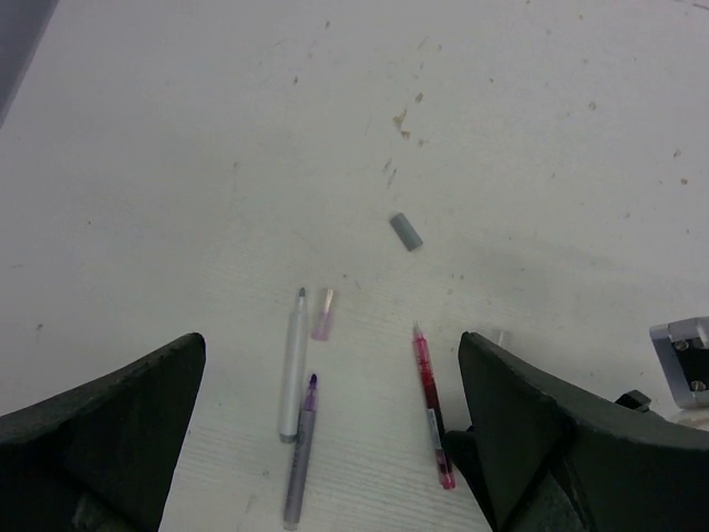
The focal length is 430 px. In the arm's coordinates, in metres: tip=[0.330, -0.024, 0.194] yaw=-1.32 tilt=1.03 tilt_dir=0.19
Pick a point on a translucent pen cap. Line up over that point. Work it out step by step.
Translucent pen cap: at (324, 324)
Spot straight below the gripper: (323, 346)
Gap right in the picture: about 0.000 m
Gap up in the picture: about 0.016 m
Picture right, in the arm's axes = (cos(yaw), sin(yaw)) = (cos(-1.32), sin(-1.32)) = (0.248, -0.969)
Picture up, in the arm's axes = (-sin(yaw), cos(yaw)) = (0.969, 0.248)
Move = gap right * picture right + gap up * picture up = 0.000 * (0.248, -0.969) + 0.016 * (0.969, 0.248) = (0.016, 0.004) m
Target = tip + move = (0.330, -0.024) + (0.016, 0.004) = (0.346, -0.020) m
Distance to move = sqrt(0.016^2 + 0.004^2) = 0.016 m
Lined up before the move (within 0.02 m)? 0.016 < 0.02, so yes
